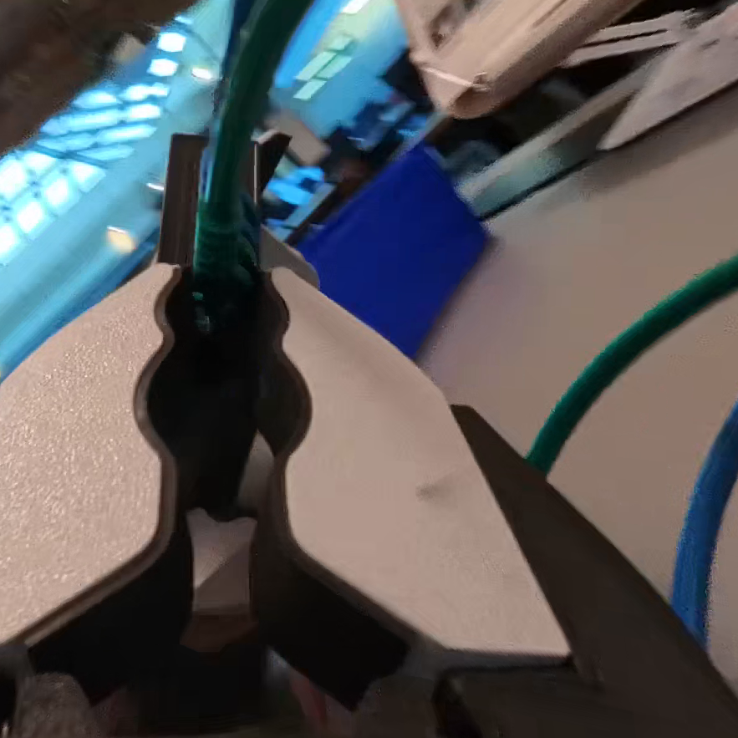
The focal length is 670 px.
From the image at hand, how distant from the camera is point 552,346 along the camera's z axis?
36.2cm

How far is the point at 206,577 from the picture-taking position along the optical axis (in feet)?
0.50

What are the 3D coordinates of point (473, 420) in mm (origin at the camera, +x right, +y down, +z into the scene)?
(12, 7, 97)

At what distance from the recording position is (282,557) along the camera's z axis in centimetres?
7.5

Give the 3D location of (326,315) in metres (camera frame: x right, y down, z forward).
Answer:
(-0.009, -0.009, 0.114)

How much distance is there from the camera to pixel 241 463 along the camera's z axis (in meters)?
0.16

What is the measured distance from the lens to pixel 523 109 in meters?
2.72

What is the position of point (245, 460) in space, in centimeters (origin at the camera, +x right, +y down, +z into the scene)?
(-3.1, 2.2, 15.7)

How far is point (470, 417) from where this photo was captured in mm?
98

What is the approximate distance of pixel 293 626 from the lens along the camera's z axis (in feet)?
0.25

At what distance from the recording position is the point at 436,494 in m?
0.09

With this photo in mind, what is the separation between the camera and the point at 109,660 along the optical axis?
6.8 cm
